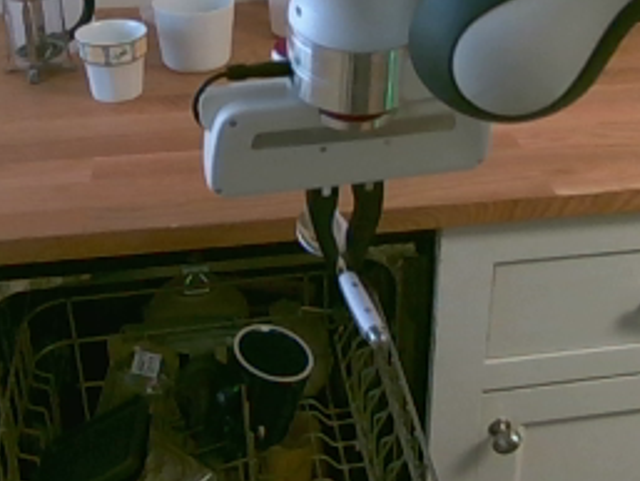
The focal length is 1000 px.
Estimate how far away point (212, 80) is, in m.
0.646
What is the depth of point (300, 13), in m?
0.616
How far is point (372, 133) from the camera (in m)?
0.678
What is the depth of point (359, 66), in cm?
60.9
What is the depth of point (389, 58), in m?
0.611
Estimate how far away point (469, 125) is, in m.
0.685
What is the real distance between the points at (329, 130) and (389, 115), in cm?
4.2
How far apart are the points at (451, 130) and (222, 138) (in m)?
0.159
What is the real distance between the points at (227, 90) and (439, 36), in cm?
18.9
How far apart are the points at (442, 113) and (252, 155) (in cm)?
13.2
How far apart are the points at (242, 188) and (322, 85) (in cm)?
10.4
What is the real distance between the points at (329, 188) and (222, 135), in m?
0.097
